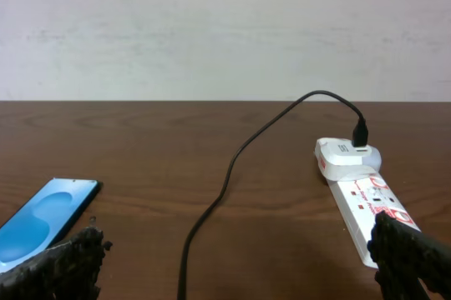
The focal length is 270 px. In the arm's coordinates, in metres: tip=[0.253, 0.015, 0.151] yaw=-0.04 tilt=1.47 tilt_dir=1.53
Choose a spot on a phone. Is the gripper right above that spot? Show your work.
Phone: at (39, 225)
Spot straight below the gripper: below the picture
Error right in the picture ≈ -0.210 m
Error up in the picture ≈ 0.148 m
Picture right, in the arm's axes = (cos(yaw), sin(yaw)) = (cos(-0.04), sin(-0.04)) = (0.999, -0.040)
Picture up, in the arm's axes = (-sin(yaw), cos(yaw)) = (0.040, 0.999)
Move = error right * picture right + error up * picture up = -0.210 * (0.999, -0.040) + 0.148 * (0.040, 0.999) = (-0.204, 0.156) m
Target = tip + move = (0.253, 0.015) + (-0.204, 0.156) = (0.049, 0.171) m
Distance to move = sqrt((-0.204)^2 + 0.156^2) = 0.257 m
Lined up (within 0.02 m)? 0.257 >= 0.02, so no
